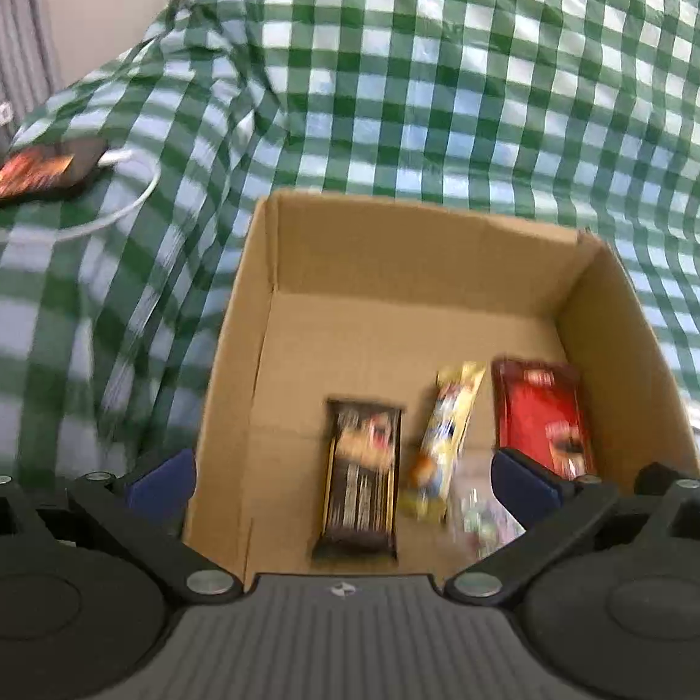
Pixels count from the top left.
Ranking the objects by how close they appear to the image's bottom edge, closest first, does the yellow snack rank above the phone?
yes

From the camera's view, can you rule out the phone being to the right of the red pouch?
yes

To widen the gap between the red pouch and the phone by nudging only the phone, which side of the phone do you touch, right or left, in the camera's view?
right

